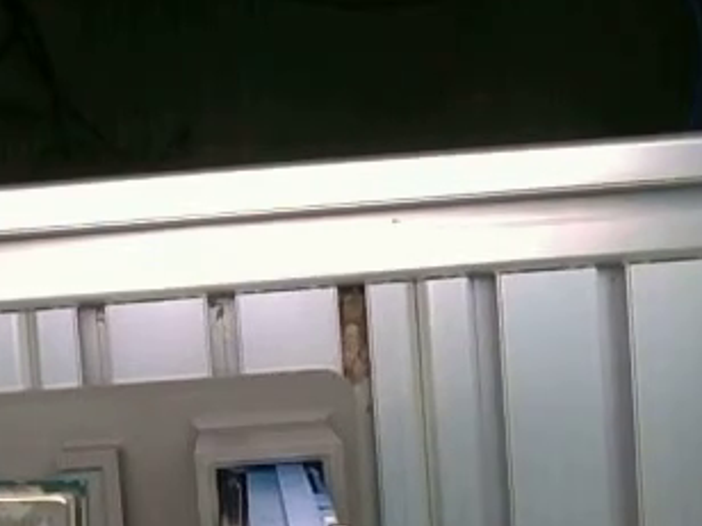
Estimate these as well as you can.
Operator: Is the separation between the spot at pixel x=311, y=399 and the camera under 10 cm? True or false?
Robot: False
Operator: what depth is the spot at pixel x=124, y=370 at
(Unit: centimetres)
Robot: That's 26.8 cm.
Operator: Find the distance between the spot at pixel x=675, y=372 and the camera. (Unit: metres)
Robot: Around 0.290 m.
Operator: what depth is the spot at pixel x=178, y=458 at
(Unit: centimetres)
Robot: The spot at pixel x=178, y=458 sits about 26.3 cm away.
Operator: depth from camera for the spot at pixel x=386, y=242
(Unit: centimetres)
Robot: The depth is 28.0 cm.
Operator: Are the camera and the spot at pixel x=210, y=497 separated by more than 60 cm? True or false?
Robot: False
